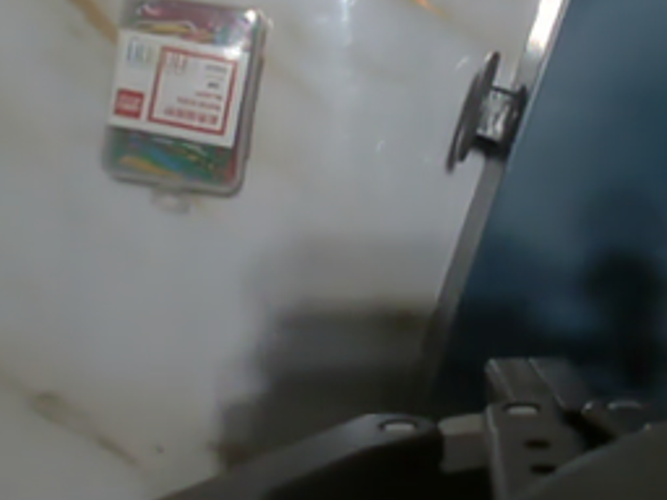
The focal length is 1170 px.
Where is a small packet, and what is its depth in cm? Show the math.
Position in the image: (188, 45)
Edges: (171, 189), (196, 3)
Size in the image = √((196 − 171)² + (189 − 3)²) = 188 px
True size ≈ 7.0 cm
Distance from the camera = focal length × true size ÷ size in the image = 1170 × 7.0 ÷ 188 = 43.6 cm
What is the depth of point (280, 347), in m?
0.452
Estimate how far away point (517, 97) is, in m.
0.413
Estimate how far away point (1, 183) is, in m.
0.450
